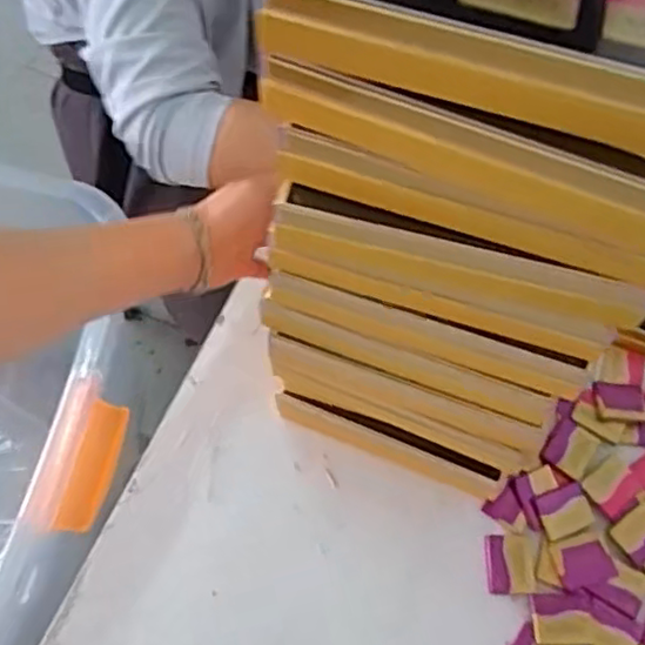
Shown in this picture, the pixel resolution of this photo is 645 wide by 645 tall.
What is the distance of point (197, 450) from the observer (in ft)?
1.954

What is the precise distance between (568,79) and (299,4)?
0.092 meters

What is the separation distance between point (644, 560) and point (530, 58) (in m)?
0.445

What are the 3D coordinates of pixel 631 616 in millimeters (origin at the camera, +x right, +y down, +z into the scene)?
(214, 202, 547)

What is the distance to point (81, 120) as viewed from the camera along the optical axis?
92.8 centimetres

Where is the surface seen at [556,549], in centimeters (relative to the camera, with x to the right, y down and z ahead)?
(16.8, 16.1, 56.1)

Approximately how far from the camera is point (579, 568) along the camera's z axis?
0.555 m

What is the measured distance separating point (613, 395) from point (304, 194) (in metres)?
0.388

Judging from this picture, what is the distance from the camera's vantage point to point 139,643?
21.16 inches

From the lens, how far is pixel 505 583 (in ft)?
1.826

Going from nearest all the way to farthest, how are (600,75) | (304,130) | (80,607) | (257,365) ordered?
(600,75) → (304,130) → (80,607) → (257,365)

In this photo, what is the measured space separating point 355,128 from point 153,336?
123.5 centimetres

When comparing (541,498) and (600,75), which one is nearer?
(600,75)

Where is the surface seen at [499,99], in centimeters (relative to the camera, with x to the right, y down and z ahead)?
(6.1, -7.7, 25.3)

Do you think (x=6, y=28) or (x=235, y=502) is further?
(x=6, y=28)

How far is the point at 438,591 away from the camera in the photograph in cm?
55.5

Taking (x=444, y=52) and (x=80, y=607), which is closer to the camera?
(x=444, y=52)

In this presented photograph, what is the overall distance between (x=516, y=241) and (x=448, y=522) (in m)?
0.318

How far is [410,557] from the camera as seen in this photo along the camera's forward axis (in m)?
0.567

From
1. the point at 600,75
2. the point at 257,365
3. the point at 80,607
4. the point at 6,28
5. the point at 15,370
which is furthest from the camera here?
the point at 6,28

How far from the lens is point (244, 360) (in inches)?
24.78

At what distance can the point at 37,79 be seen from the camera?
6.020 ft

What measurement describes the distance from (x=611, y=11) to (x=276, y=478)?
0.430 m
